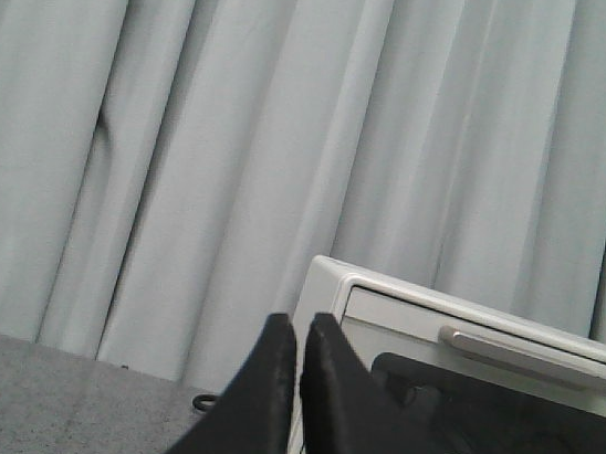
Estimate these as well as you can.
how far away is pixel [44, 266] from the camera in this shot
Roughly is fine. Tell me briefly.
About 66 cm from the camera.
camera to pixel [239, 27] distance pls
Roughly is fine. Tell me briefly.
About 67 cm from the camera.
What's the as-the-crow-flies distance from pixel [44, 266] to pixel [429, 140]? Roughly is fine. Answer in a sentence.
My estimate is 50 cm.
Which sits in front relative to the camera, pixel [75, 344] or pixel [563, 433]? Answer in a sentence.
The closer one is pixel [563, 433].
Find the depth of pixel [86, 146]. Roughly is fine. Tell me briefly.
Somewhere near 66 cm.
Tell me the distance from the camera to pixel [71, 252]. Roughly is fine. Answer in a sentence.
It's about 67 cm away.
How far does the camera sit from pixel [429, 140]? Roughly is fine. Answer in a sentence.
Pixel [429, 140] sits about 72 cm away.
